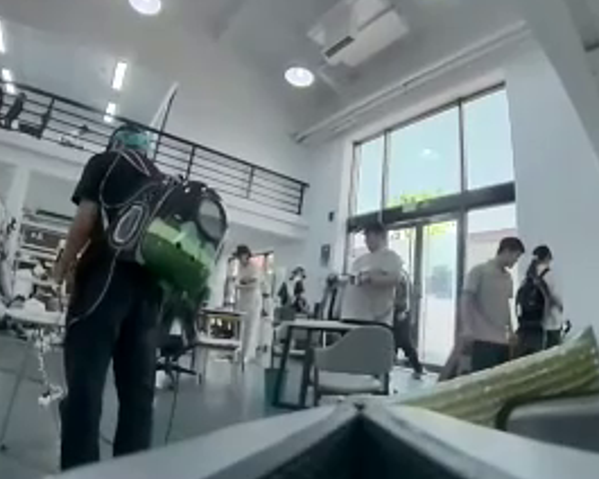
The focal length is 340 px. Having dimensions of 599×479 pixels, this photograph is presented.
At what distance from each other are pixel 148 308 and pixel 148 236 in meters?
0.316

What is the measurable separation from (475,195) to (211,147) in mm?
4762

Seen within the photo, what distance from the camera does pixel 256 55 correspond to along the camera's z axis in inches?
252.62

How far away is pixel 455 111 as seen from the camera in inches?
197.18

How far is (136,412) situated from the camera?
1.236 metres

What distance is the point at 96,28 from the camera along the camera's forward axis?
4921mm

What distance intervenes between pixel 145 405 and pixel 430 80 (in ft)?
18.412

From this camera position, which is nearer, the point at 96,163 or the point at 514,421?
the point at 514,421

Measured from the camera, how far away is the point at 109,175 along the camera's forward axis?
1251 millimetres

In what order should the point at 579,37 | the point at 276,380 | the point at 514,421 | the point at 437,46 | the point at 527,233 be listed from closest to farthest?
the point at 514,421 < the point at 579,37 < the point at 276,380 < the point at 527,233 < the point at 437,46

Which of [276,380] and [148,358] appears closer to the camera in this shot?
[148,358]

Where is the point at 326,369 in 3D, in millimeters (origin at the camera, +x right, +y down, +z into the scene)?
(131, 689, 1733)

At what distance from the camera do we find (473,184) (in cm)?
455.0

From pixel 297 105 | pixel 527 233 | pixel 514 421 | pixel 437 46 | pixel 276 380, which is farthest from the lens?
pixel 297 105

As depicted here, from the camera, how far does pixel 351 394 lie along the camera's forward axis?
69.29 inches

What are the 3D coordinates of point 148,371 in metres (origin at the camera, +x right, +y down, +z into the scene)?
(-0.619, 0.526, 1.302)

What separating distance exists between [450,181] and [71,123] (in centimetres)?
632.9

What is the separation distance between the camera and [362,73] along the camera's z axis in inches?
235.94

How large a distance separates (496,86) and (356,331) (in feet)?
15.517

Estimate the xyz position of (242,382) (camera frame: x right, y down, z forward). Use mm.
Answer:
(-570, 1382, 3183)

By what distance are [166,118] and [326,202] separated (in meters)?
3.387

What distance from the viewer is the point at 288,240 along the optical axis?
7279 mm

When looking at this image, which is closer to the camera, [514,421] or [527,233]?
[514,421]
